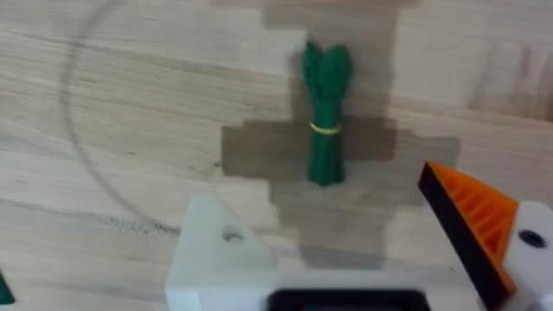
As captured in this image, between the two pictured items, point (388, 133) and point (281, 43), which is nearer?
point (281, 43)

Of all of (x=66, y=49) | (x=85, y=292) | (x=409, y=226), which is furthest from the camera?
(x=85, y=292)

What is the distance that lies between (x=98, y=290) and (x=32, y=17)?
24.3cm

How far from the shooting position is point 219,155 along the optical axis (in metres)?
0.250

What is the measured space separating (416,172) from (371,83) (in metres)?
0.081

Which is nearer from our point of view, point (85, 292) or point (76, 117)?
point (76, 117)

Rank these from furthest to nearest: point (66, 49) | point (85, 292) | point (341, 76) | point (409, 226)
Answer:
point (85, 292) > point (409, 226) > point (66, 49) > point (341, 76)

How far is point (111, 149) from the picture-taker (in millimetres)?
251

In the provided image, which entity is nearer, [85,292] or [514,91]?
[514,91]

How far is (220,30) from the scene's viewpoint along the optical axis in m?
0.216

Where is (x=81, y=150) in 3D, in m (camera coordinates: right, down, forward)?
(-0.154, -0.006, 0.252)

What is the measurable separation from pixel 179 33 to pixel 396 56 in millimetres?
151

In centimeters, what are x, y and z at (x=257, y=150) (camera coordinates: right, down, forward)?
(-1.3, -0.6, 24.7)

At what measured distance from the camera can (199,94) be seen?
0.762 ft

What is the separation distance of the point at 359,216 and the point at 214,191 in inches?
4.85

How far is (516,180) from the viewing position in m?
0.250

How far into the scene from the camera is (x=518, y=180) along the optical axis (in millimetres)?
250

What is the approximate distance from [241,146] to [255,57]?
0.068 m

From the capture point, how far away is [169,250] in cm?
28.5

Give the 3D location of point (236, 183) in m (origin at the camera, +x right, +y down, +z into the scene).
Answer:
(-0.031, 0.020, 0.258)

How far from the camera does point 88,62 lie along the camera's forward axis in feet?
0.742

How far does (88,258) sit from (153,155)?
129 millimetres

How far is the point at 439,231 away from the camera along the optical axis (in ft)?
0.879
